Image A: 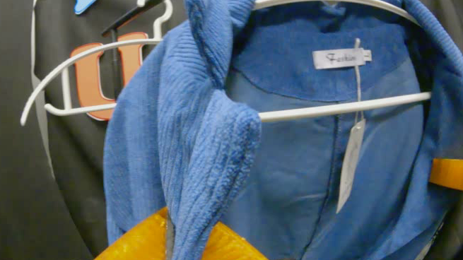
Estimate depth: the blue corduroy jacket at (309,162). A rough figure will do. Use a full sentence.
From where the picture was taken, the blue corduroy jacket at (309,162) is about 17 cm away.
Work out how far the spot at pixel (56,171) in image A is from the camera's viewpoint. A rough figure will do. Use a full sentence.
In camera coordinates, the spot at pixel (56,171) in image A has a depth of 66 cm.
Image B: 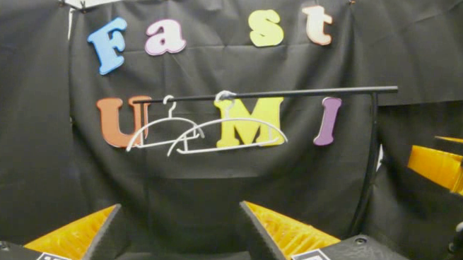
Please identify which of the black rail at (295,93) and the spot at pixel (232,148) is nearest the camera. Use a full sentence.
In the comparison between the black rail at (295,93) and the spot at pixel (232,148), the closer to the camera is the black rail at (295,93).
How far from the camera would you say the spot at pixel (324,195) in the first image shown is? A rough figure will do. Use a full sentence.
The camera depth at the spot at pixel (324,195) in the first image shown is 18 cm.
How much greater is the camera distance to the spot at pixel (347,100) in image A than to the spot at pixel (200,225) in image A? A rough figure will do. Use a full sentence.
With the spot at pixel (200,225) in image A set to zero depth, the spot at pixel (347,100) in image A sits at 7 cm.
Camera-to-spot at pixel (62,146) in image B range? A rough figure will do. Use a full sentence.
By my estimate, the spot at pixel (62,146) in image B is 87 cm from the camera.
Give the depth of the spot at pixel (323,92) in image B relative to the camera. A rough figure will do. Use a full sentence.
From the lens, the spot at pixel (323,92) in image B is about 49 cm away.
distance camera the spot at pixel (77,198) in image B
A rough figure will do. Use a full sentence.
By my estimate, the spot at pixel (77,198) in image B is 94 cm from the camera.
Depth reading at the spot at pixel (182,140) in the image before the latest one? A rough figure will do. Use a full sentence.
The estimated depth of the spot at pixel (182,140) in the image before the latest one from the camera is 10 cm.
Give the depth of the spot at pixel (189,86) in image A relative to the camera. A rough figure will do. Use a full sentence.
Measured from the camera, the spot at pixel (189,86) in image A is 10 cm away.
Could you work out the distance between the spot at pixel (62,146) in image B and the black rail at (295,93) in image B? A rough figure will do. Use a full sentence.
Going straight from the spot at pixel (62,146) in image B to the black rail at (295,93) in image B covers 105 cm.
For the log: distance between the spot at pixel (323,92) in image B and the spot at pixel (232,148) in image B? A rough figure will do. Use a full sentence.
Measured point to point, the spot at pixel (323,92) in image B and the spot at pixel (232,148) in image B are 61 cm apart.
